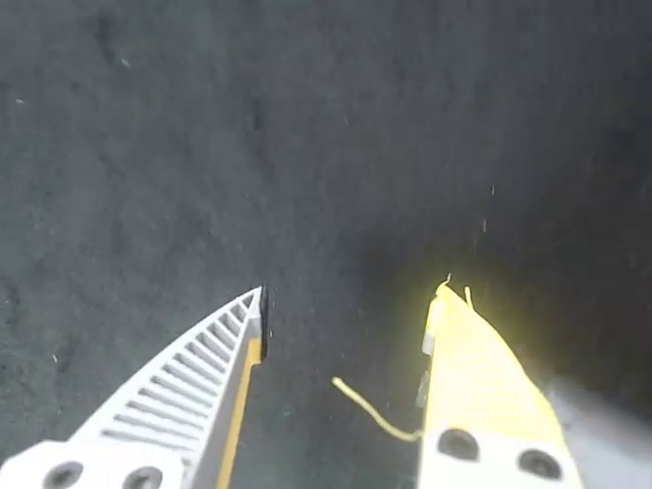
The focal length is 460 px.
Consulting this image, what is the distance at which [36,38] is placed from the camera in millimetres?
176

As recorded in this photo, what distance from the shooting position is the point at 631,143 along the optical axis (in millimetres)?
152

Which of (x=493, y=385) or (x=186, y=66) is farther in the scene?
(x=186, y=66)

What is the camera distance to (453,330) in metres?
0.11

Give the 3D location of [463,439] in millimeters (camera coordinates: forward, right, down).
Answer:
(78, 25, 34)

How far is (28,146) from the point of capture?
177mm

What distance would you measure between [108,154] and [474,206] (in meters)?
0.13

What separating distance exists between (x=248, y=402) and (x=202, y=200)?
7.6 cm

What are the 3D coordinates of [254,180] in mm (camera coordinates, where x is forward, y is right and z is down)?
(167, -22, -21)

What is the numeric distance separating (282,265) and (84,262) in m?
0.08

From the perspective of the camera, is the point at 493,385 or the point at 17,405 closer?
the point at 493,385

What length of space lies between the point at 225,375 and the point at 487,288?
0.10 m

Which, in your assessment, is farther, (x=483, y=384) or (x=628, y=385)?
(x=628, y=385)

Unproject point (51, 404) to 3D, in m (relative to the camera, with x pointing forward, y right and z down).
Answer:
(0.178, -0.101, 0.064)

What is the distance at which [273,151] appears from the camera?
166mm

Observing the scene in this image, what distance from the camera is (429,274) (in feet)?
0.53

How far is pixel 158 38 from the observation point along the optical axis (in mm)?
170

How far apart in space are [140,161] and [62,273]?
0.170 ft

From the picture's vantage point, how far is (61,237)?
0.18 m

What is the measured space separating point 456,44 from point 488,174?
0.149 feet

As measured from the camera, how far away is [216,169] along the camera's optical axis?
16.9 centimetres
